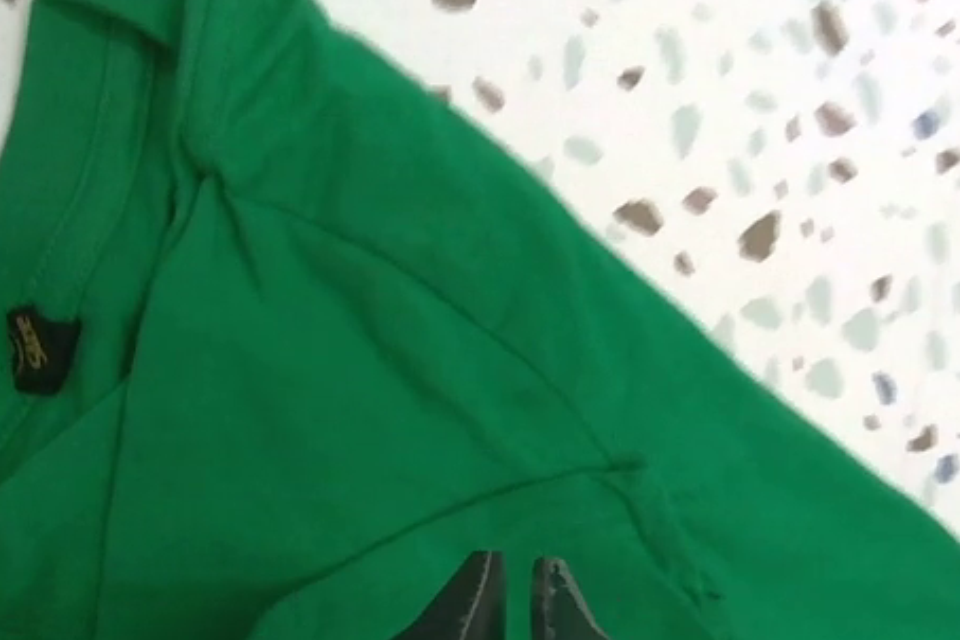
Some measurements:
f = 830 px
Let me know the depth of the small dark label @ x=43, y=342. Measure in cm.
Seen from the camera, the small dark label @ x=43, y=342 lies at a depth of 17.8 cm.
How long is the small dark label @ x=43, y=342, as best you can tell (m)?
In the real world, the longest dimension of the small dark label @ x=43, y=342 is about 0.017 m.
